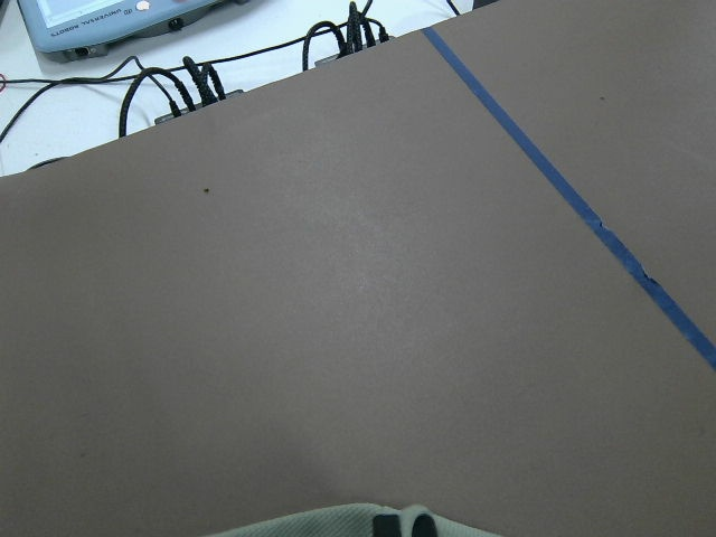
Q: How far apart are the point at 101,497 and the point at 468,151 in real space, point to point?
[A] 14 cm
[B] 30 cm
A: B
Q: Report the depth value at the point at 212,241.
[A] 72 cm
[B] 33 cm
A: B
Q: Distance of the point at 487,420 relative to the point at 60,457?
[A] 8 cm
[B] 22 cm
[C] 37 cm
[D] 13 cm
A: B
